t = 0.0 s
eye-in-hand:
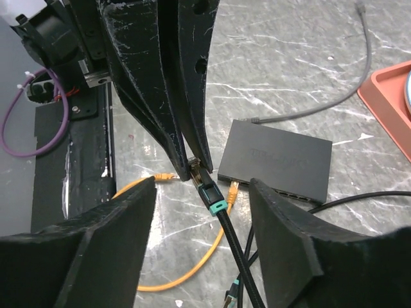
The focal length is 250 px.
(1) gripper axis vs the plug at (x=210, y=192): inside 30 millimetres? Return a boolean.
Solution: true
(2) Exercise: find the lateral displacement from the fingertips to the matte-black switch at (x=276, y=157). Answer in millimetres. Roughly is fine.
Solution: right 104 millimetres
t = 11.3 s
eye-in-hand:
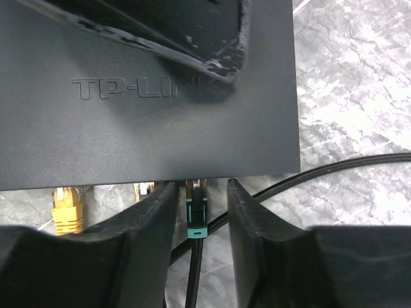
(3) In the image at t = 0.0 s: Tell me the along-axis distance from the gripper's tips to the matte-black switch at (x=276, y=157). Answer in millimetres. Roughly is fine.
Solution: 159 millimetres
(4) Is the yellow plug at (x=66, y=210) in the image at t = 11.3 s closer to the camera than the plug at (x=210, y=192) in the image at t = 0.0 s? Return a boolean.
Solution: true
